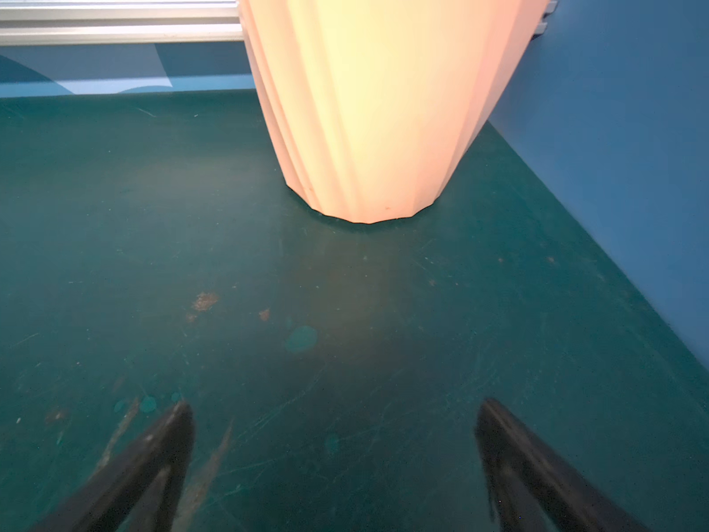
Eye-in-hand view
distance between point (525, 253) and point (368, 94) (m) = 0.18
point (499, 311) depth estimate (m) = 0.21
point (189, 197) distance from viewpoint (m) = 0.25
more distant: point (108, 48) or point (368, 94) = point (108, 48)
